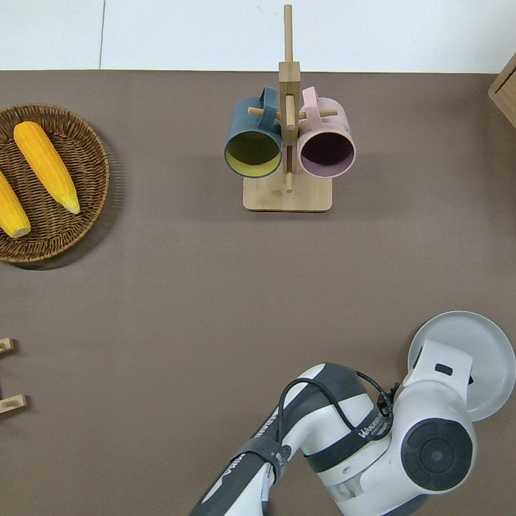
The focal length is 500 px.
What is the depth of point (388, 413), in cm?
72.4
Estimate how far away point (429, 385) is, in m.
0.59
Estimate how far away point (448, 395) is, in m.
0.54
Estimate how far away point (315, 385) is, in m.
0.54
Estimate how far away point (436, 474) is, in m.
0.47
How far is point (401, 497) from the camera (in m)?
0.50
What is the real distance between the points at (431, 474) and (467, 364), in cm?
18.4
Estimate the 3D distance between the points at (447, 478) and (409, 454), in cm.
4.1
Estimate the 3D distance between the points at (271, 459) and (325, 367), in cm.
12.5
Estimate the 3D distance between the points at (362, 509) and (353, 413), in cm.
9.5
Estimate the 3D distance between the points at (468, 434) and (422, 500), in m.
0.10
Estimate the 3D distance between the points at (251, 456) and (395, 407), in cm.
20.8
